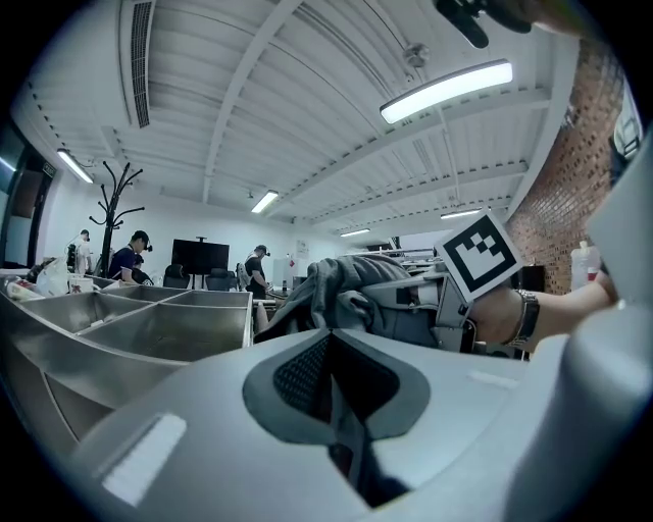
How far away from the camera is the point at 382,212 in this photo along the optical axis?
412.9 cm

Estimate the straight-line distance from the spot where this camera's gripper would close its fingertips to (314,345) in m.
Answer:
0.029

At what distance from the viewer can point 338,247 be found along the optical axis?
203.47 inches

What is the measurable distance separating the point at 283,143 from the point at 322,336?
2.673 m

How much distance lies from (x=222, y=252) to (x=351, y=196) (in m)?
3.249

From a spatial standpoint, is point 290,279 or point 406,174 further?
point 290,279

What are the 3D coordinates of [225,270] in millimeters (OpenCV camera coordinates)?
(-2126, 339, 2851)

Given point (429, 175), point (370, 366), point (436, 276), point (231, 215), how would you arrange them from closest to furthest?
point (370, 366)
point (436, 276)
point (429, 175)
point (231, 215)

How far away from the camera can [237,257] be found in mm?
3554

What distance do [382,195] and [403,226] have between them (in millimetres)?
1425

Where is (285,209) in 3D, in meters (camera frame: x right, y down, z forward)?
(-1.209, -1.263, 4.140)

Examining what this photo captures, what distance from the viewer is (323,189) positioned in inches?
127.97

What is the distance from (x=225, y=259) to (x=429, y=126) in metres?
4.282

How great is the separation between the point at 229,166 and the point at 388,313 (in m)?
3.340

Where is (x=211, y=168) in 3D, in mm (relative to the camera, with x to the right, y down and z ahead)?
(-2085, -1537, 2155)

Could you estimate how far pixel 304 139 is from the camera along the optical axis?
195.3 centimetres

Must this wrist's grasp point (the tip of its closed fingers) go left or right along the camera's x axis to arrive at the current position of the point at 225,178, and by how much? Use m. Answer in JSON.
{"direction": "left", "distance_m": 2.116}

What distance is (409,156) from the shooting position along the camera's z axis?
2184 mm

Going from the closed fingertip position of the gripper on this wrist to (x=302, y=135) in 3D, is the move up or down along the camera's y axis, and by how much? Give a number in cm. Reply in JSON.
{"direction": "up", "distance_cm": 177.4}

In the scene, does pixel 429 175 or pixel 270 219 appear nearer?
pixel 429 175

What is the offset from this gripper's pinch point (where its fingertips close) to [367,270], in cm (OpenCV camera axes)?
(4.6, -3.1, 9.8)

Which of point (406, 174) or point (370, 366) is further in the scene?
point (406, 174)

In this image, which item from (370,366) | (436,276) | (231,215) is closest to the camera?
(370,366)

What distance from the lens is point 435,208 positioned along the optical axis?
148.19 inches

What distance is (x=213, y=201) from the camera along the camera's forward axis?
3422mm

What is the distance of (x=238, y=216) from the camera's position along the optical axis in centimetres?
371.7

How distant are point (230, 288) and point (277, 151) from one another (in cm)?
264.4
